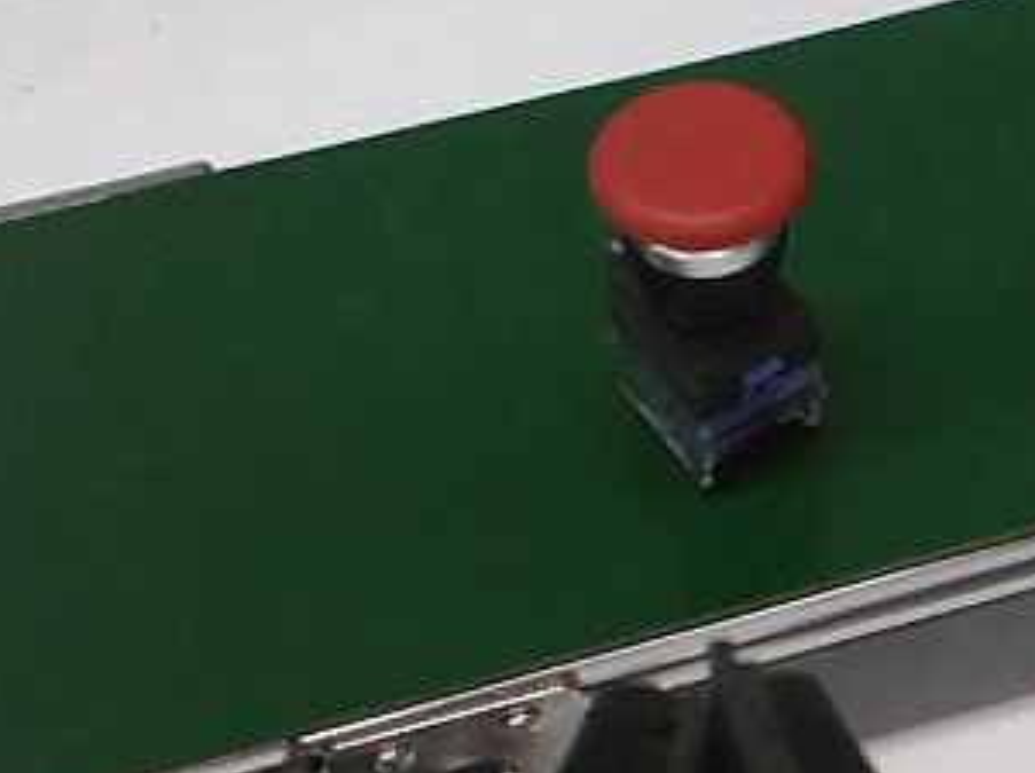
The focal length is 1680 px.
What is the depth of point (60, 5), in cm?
53.5
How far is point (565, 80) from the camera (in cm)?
50.6
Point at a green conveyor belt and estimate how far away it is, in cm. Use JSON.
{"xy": [263, 448], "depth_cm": 35.1}
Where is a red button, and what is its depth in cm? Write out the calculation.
Location: (699, 170)
Edges: (589, 166), (813, 166)
Span in pixels = 813 − 589 = 224 px
Actual span ≈ 3.7 cm
Depth = focal length × actual span / span in pixels = 1680 × 3.7 / 224 = 27.8 cm
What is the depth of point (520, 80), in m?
0.507
